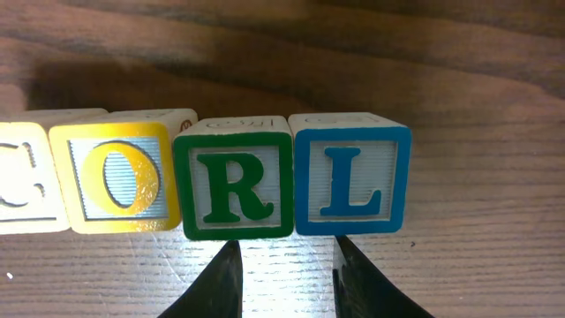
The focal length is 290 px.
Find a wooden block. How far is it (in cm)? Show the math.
Location: (351, 145)
Edge pixels: (295, 174), (407, 174)
Apparent size = 407 - 295 = 112 px
Physical size: about 2.9 cm
Distance from the camera = focal length * physical size / apparent size = 290 * 2.9 / 112 = 7.5 cm
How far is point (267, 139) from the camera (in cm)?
7.1
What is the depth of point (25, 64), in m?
0.093
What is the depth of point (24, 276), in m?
0.114
